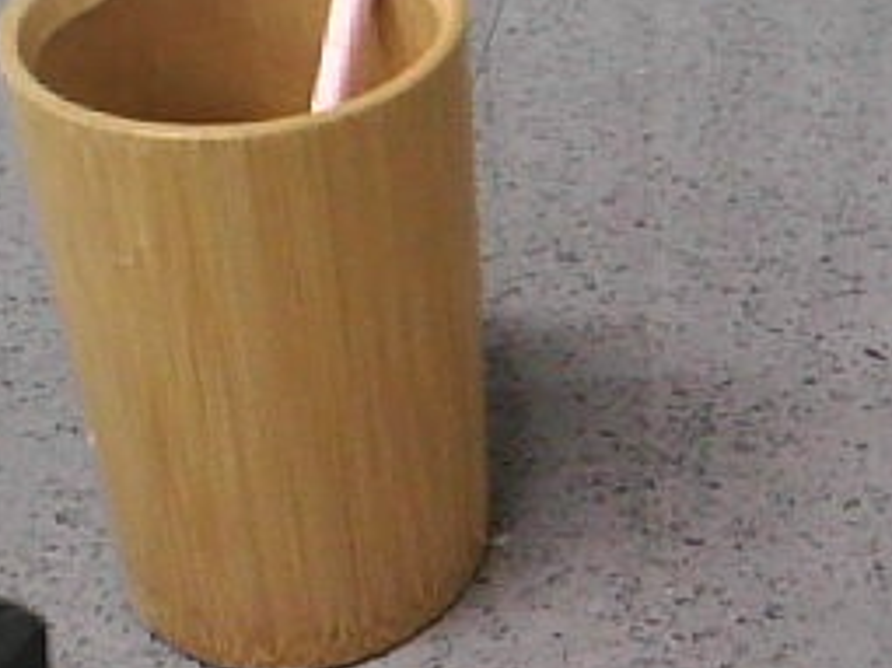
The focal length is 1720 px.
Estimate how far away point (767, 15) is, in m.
0.56
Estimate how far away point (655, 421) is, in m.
0.41
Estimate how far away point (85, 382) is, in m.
0.32
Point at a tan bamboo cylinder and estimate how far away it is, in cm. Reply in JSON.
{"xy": [264, 267], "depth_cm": 28.7}
